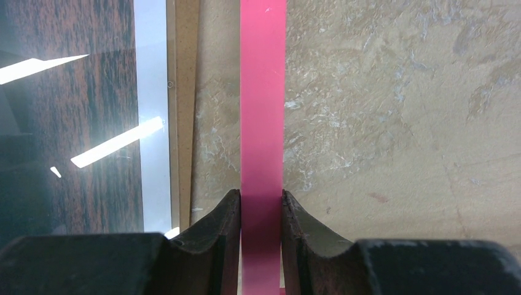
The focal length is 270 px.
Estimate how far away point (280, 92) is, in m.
0.119
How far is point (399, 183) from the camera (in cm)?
18.1
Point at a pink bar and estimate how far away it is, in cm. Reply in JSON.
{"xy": [263, 12], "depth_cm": 10.9}
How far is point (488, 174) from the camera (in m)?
0.189
